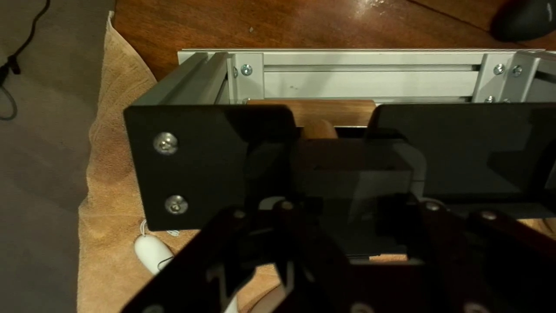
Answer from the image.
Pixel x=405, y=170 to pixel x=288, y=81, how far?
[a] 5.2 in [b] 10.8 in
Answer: b
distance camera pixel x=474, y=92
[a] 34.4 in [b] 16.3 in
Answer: b
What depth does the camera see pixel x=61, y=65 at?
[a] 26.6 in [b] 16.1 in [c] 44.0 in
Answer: c
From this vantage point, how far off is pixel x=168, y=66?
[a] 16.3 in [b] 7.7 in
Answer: a
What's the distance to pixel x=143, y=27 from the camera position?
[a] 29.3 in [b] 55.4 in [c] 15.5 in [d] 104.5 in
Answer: c
